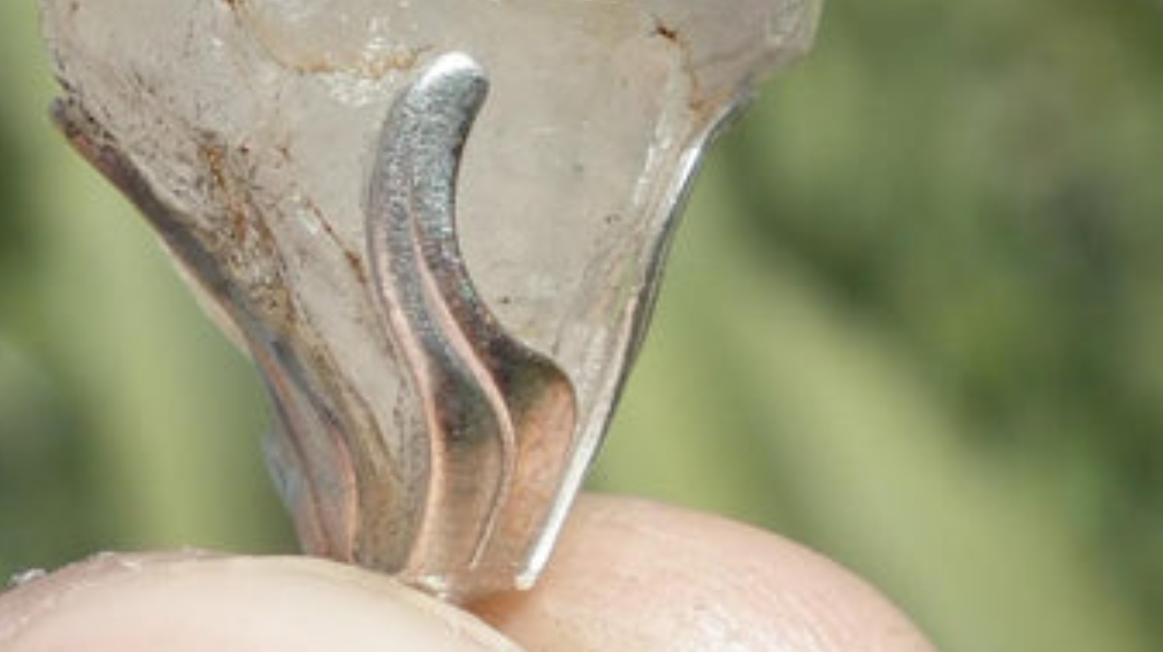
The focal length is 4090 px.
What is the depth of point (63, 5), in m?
0.095
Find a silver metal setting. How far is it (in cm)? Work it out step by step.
Position in the image: (457, 350)
Endpoints: (415, 81), (498, 577)
Size in the image = sqrt((498 - 415)^2 + (577 - 81)^2) = 503 px
Real size ≈ 1.1 cm
Depth = focal length * real size / size in the image = 4090 * 1.1 / 503 = 8.9 cm
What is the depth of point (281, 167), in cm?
9.4
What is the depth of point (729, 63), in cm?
9.6
